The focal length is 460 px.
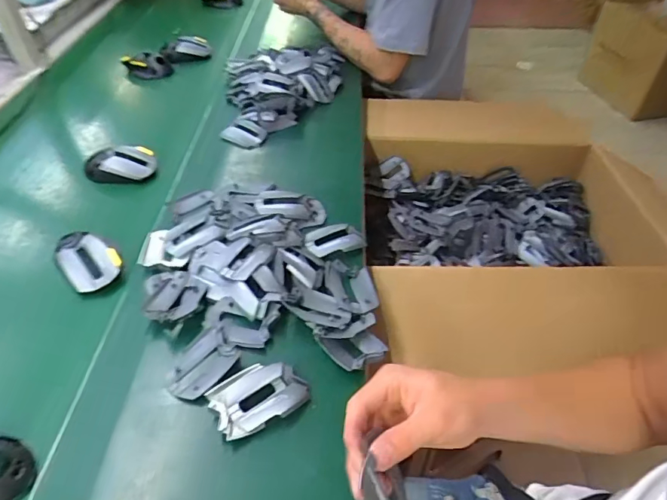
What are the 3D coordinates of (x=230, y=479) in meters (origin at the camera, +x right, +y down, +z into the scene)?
(-0.098, 0.217, 0.432)

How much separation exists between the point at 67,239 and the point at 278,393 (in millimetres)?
348

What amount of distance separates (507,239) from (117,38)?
1.262m

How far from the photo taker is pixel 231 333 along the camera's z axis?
523mm

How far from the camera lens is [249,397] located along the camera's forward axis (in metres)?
0.465

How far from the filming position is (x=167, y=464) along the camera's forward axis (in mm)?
427

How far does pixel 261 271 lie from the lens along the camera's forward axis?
21.50 inches

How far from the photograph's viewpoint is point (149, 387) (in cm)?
47.7

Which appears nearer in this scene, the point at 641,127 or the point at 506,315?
the point at 506,315

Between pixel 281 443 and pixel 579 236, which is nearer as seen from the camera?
pixel 281 443

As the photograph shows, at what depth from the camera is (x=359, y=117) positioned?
37.68 inches

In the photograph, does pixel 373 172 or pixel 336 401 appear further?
pixel 373 172

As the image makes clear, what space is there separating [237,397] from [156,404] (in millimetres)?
83

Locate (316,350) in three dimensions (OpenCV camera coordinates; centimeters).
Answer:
(-2.0, 11.6, 52.4)

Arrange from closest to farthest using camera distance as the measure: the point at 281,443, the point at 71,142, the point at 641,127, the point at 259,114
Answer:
the point at 281,443, the point at 259,114, the point at 71,142, the point at 641,127

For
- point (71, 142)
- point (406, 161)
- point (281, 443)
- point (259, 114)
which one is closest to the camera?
point (281, 443)

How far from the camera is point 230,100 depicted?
89.9cm

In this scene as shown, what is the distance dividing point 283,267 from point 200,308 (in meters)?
0.110

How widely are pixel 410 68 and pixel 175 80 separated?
1.711 ft

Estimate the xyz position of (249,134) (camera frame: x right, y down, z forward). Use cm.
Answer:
(-14.9, -20.6, 81.2)

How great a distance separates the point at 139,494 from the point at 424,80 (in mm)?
953

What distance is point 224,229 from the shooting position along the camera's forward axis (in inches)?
24.50

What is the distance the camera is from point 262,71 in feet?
2.918
